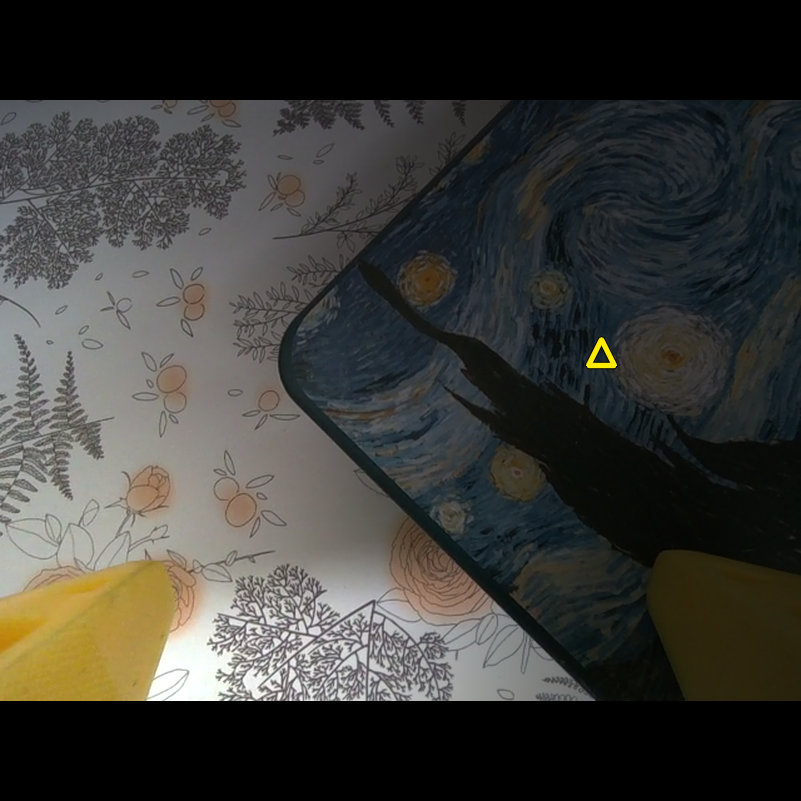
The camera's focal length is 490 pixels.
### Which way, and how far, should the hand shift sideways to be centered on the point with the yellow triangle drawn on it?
Something like 0.042 metres to the right.

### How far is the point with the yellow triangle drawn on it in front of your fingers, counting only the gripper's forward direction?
The point with the yellow triangle drawn on it is 0.033 metres ahead.

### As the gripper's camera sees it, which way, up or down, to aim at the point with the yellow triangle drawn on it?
Up.

